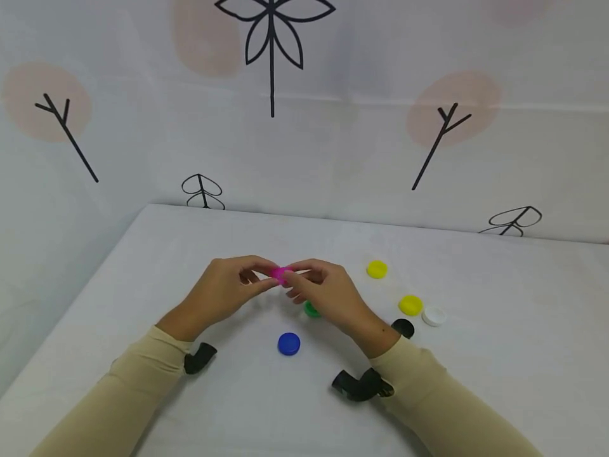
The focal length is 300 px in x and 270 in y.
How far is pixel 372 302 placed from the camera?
494 millimetres

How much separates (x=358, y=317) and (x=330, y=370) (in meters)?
0.12

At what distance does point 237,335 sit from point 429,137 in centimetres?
44.3

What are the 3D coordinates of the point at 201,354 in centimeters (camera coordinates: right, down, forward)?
(-13.9, 18.9, 39.1)

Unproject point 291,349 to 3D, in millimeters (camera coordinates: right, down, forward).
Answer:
(-20, 194, 429)

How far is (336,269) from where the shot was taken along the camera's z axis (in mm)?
408

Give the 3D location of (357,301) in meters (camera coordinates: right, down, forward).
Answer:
(0.064, 0.100, 0.373)

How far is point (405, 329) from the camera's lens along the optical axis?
45.2cm

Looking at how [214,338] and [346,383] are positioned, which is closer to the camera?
[346,383]

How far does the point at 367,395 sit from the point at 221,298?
21.8 cm

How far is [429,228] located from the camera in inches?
24.89

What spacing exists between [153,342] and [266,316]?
0.19 m

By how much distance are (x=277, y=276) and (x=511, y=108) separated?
0.41m

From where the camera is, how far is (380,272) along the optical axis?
20.97 inches

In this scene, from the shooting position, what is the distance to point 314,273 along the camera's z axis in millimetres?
442

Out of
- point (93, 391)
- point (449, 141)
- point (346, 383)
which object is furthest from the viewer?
point (449, 141)

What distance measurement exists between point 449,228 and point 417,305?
22.5cm

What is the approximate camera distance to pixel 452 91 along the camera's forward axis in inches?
16.54

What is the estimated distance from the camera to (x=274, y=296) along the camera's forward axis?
497 mm

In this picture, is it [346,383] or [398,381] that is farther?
[346,383]

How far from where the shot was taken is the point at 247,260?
15.48 inches

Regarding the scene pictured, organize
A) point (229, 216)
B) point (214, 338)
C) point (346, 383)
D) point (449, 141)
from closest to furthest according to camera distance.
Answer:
point (346, 383) → point (214, 338) → point (449, 141) → point (229, 216)

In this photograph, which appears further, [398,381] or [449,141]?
[449,141]
